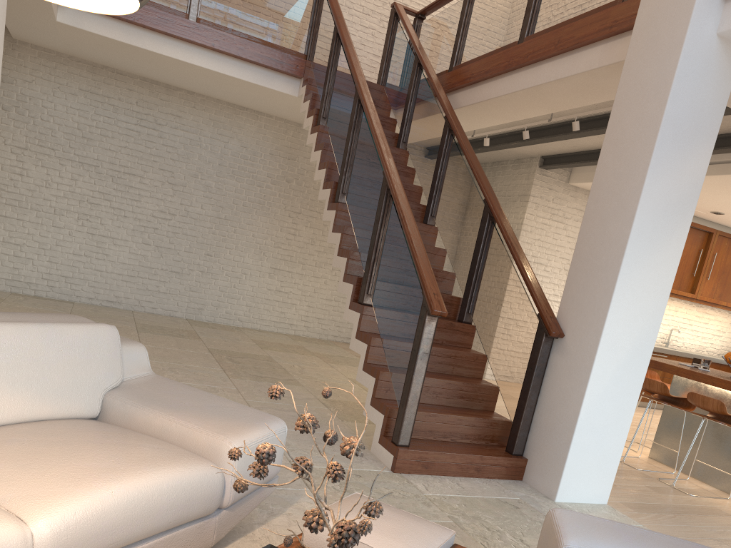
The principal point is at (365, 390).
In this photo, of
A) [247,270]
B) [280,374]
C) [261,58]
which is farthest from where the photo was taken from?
[247,270]

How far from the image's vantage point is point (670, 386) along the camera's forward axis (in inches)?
226

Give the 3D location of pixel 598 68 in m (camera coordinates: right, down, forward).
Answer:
(1.63, -2.25, 4.36)

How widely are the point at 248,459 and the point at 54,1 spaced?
5.61 feet

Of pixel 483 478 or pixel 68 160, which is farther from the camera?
pixel 68 160

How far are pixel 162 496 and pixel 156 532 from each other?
15 cm

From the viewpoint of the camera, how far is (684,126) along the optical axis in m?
3.59

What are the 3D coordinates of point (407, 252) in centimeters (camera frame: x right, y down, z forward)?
(28, -91, 415)

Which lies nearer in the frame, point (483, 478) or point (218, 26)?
point (483, 478)

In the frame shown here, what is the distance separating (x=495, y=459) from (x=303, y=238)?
5640 mm

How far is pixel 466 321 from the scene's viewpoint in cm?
504

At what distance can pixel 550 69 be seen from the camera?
483cm

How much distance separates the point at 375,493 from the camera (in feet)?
11.4

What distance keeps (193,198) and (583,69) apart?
209 inches

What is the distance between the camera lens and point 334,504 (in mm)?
2137

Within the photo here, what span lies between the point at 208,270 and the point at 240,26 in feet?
9.93

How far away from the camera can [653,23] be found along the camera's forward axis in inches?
144

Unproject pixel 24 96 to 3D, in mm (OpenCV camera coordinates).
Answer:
(-3947, -3397, 7206)

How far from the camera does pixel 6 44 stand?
7.02 m

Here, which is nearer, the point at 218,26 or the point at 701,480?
the point at 701,480

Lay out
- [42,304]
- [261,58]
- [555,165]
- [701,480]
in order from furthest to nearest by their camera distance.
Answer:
[555,165]
[42,304]
[261,58]
[701,480]

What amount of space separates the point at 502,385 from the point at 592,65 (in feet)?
7.72

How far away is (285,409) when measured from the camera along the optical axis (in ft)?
15.9
